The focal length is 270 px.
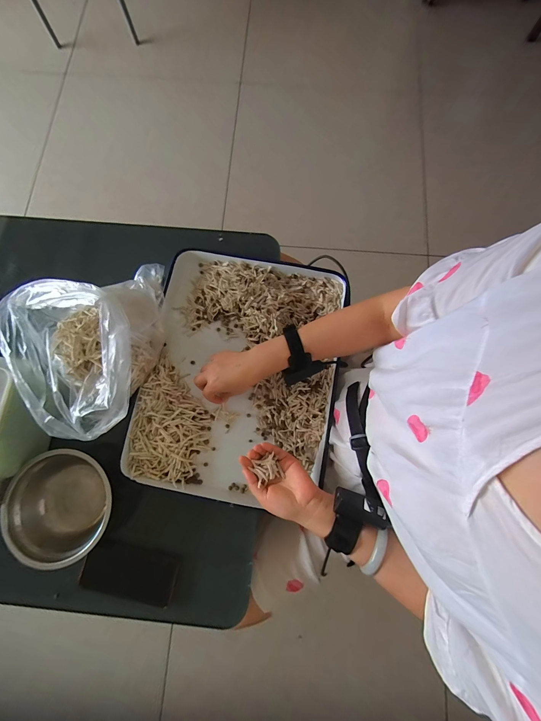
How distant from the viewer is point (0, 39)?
1.11 m

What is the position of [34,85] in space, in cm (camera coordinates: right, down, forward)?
(-99.2, -115.6, 114.2)

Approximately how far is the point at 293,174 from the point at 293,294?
0.79 metres

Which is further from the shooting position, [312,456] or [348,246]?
[348,246]

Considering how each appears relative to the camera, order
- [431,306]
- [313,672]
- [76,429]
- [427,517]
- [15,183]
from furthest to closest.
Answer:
[15,183] → [313,672] → [76,429] → [431,306] → [427,517]

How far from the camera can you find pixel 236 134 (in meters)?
1.05

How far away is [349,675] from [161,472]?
2.646ft

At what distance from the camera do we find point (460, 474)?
22.9 centimetres

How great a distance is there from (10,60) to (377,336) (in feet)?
6.15

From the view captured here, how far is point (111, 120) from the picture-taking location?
108.8 centimetres

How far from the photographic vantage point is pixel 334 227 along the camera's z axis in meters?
0.96

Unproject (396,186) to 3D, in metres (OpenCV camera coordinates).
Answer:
(0.368, -0.510, 0.798)

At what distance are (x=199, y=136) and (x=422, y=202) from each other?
78.6 cm

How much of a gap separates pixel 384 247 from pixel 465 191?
0.26m

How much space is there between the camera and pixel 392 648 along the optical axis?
749mm

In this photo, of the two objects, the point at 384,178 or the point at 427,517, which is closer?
the point at 427,517

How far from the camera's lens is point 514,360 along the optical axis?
206mm

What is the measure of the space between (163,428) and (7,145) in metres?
1.53

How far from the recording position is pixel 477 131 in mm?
672

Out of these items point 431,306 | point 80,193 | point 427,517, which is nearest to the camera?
point 427,517

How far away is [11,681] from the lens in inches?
28.69

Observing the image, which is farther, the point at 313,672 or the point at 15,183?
the point at 15,183

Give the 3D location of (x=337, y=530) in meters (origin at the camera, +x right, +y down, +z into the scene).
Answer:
(0.091, 0.231, 0.370)
